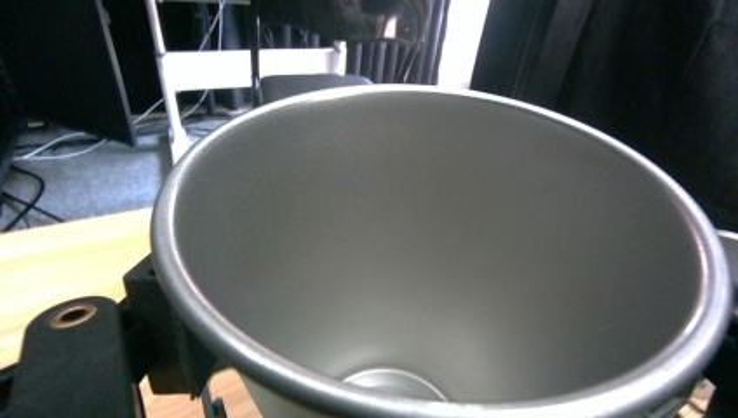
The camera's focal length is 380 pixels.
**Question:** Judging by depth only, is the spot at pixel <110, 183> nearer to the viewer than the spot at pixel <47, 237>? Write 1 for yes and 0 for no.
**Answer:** 0

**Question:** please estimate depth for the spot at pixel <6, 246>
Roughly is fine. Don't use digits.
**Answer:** Twenty-nine centimetres

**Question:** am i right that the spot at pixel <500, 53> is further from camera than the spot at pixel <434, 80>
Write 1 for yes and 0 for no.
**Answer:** 0

